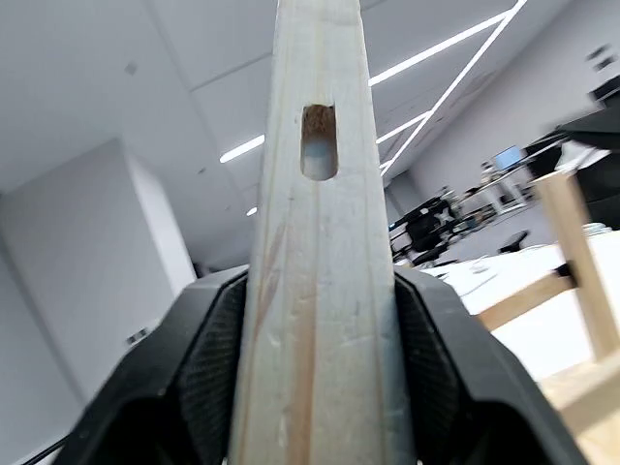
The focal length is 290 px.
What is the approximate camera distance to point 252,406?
6.4 centimetres

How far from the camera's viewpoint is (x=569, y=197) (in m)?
0.246

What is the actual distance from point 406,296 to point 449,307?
0.010 metres

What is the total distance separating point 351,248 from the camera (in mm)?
79

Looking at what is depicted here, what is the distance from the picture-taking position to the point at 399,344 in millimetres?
70

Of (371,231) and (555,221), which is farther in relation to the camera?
(555,221)

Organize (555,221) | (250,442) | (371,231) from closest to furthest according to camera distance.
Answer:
(250,442)
(371,231)
(555,221)

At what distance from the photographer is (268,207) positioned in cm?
8.3

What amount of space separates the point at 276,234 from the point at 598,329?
0.990ft

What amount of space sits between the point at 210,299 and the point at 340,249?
0.035 metres

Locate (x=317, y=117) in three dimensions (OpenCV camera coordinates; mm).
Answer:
(0, -46, 99)

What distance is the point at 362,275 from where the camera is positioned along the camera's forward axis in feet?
0.251

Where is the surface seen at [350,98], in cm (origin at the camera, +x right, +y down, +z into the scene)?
(1.2, -5.3, 10.1)

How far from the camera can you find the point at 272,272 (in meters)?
0.076

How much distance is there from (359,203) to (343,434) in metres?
0.058

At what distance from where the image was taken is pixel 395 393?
6.5 cm

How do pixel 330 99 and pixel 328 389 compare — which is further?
pixel 330 99

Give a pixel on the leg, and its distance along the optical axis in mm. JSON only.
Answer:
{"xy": [315, 292], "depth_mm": 75}
